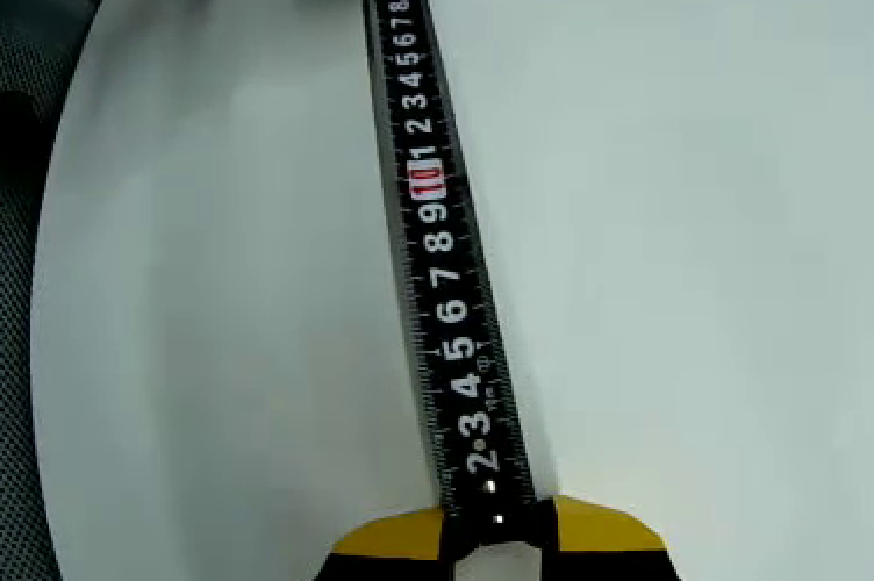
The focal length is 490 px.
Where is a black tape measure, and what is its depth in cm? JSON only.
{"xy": [463, 389], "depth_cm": 11.6}
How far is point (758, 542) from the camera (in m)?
0.118
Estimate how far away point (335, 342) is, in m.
0.141
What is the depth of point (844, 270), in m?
0.140
